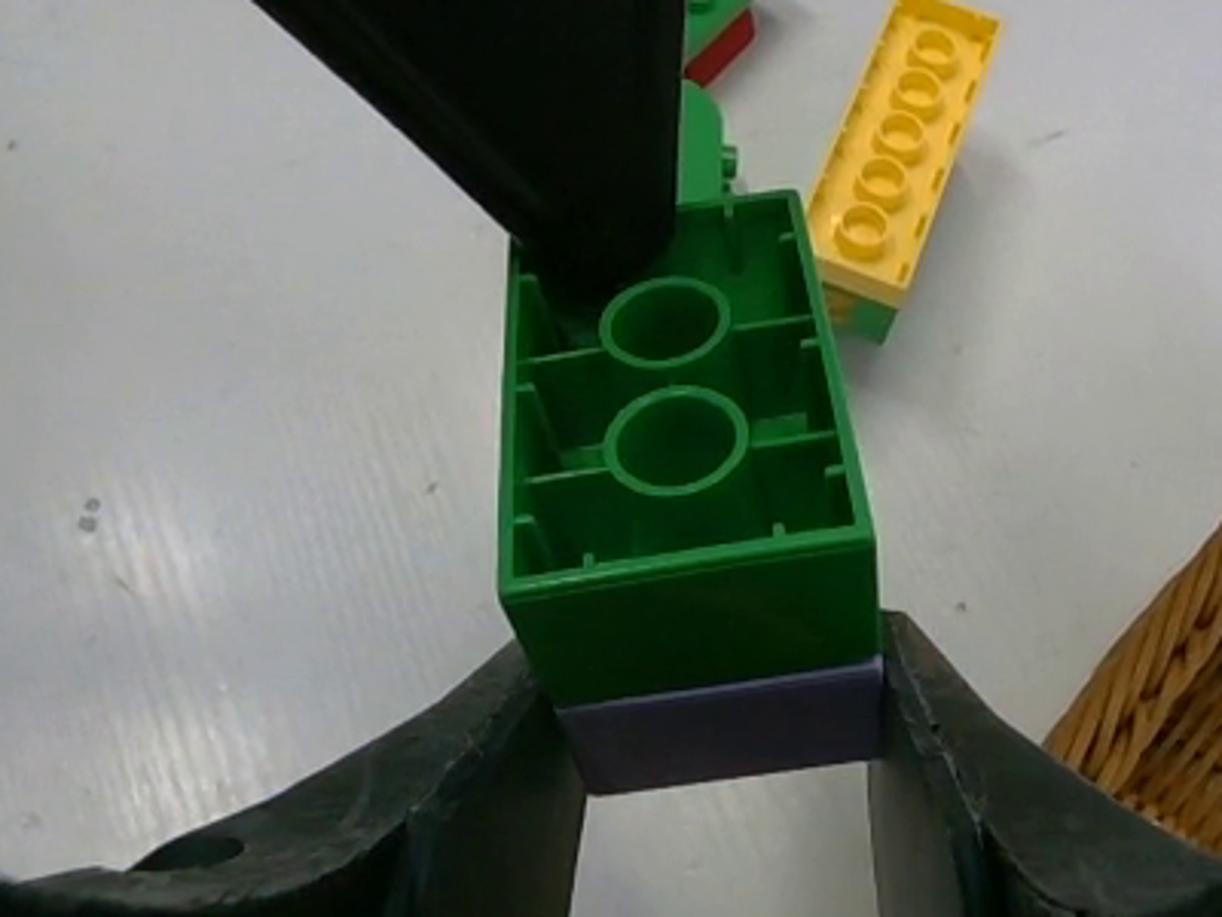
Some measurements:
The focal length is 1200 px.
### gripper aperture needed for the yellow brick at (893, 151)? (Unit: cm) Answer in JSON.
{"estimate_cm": 3.0}

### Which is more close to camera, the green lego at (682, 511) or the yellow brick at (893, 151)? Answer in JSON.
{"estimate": "green lego"}

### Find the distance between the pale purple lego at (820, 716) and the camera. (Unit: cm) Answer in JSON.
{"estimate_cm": 12.4}

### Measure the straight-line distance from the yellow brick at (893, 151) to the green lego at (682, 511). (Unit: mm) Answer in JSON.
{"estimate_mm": 227}

